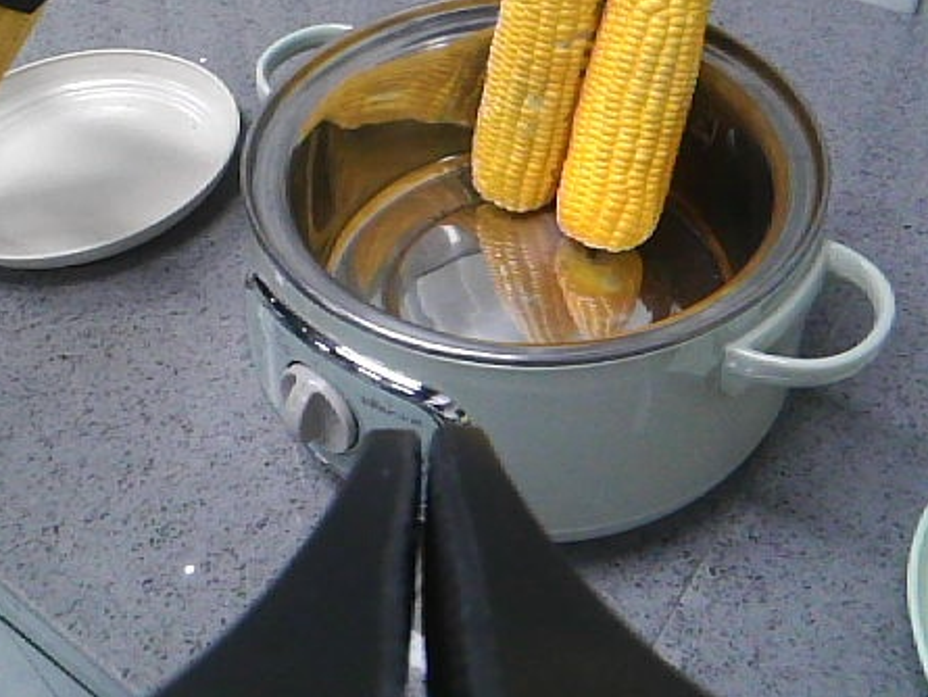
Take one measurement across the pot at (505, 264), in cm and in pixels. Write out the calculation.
True size: about 23.3 cm
Edge pixels: (253, 228), (891, 320)
Size in pixels = sqrt((891 - 253)^2 + (320 - 228)^2) = 645 px
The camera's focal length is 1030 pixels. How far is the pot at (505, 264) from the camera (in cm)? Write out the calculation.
Depth = focal length * true size / size in pixels = 1030 * 23.3 / 645 = 37.2 cm
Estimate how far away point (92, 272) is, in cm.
57.7
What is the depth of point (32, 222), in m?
0.605
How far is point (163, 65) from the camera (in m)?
0.684
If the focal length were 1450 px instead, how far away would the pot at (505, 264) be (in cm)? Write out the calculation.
Depth = focal length * true size / size in pixels = 1450 * 23.3 / 645 = 52.4 cm
